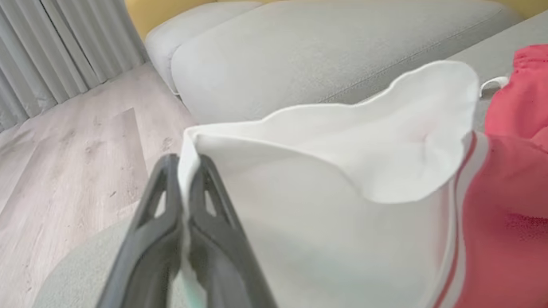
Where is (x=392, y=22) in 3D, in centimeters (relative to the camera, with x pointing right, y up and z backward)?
(22.9, 26.2, -82.2)

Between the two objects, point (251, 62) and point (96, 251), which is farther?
point (251, 62)

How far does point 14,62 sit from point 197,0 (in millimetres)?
1830

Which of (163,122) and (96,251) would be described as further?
(163,122)

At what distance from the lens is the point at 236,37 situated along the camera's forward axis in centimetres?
117.3

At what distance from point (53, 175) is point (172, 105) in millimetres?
721

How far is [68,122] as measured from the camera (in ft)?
8.42

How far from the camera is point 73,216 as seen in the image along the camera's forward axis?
1.32 m

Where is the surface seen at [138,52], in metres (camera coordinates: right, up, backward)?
(-1.259, 0.957, -3.450)

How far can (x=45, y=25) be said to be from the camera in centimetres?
305.1

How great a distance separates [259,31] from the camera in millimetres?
1128

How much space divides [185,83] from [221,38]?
7.57 inches

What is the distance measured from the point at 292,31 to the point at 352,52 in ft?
0.94

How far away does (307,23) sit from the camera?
1030mm

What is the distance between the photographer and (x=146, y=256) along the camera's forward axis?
0.225 ft

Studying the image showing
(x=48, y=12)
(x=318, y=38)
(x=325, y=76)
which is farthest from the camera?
(x=48, y=12)

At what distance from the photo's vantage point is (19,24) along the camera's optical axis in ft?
9.71

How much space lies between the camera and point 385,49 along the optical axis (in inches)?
29.16

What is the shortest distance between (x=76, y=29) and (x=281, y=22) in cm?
280.8

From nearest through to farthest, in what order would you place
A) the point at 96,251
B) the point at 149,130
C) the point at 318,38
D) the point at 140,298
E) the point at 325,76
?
the point at 140,298 → the point at 96,251 → the point at 325,76 → the point at 318,38 → the point at 149,130

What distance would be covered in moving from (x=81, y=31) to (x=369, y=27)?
123.72 inches

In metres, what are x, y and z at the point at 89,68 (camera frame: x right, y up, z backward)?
(-1.691, 0.803, -3.318)

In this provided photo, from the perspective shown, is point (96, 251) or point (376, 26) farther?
point (376, 26)
